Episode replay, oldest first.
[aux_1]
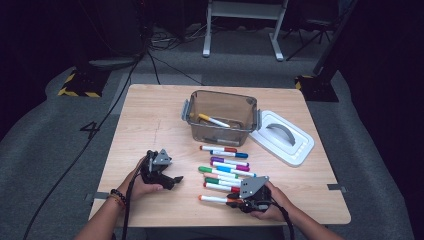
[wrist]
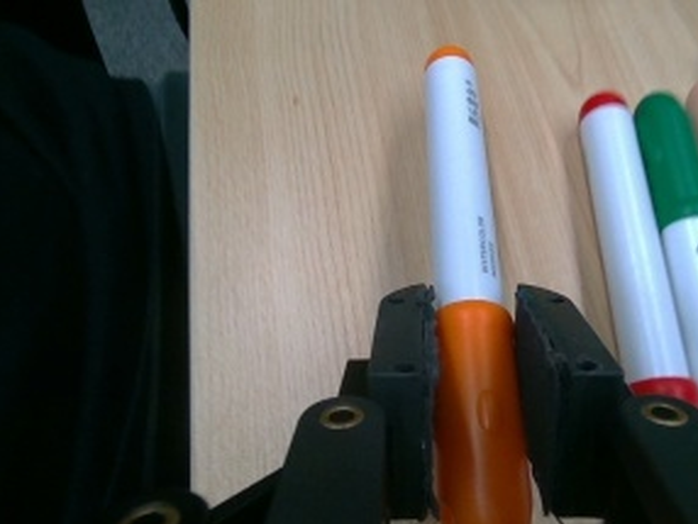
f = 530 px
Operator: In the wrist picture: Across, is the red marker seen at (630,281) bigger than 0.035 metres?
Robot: no
